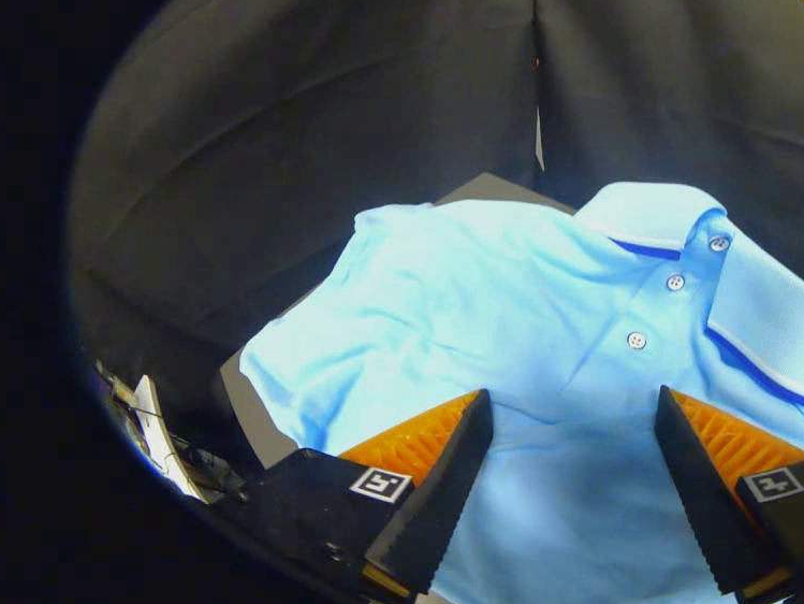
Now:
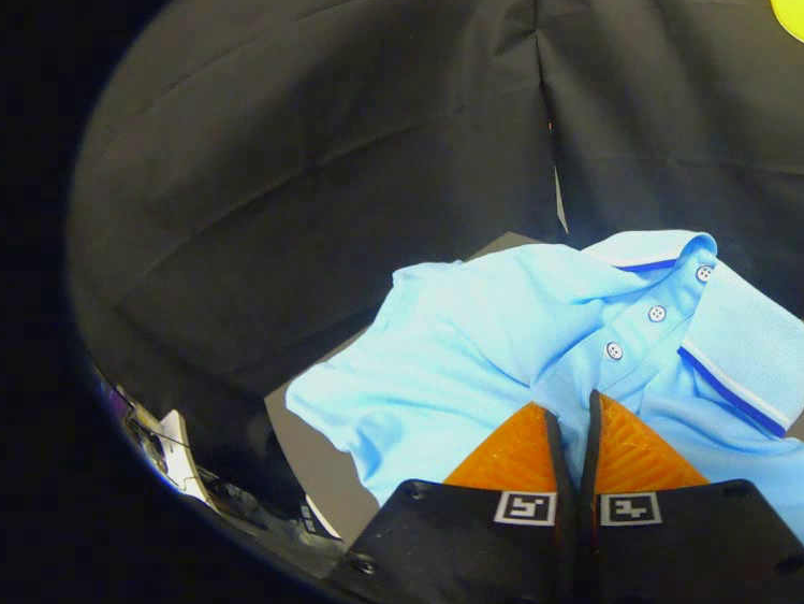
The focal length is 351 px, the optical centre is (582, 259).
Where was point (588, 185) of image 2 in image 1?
[571, 124]
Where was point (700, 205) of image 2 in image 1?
[687, 157]
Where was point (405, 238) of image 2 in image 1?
[371, 176]
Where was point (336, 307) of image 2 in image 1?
[296, 253]
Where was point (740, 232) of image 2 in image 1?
[724, 190]
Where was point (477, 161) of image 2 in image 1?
[454, 95]
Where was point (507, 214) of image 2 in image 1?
[482, 150]
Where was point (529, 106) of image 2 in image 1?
[517, 42]
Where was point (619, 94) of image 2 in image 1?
[616, 37]
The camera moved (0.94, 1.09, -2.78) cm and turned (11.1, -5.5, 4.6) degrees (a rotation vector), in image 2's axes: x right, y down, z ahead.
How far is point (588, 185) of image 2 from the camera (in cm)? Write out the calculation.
Same point in image 1: (571, 124)
Lens distortion: too large to triangulate
Depth ≈ 78.4 cm
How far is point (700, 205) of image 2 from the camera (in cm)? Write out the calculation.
Same point in image 1: (687, 157)
Lens distortion: too large to triangulate
Depth ≈ 71.2 cm
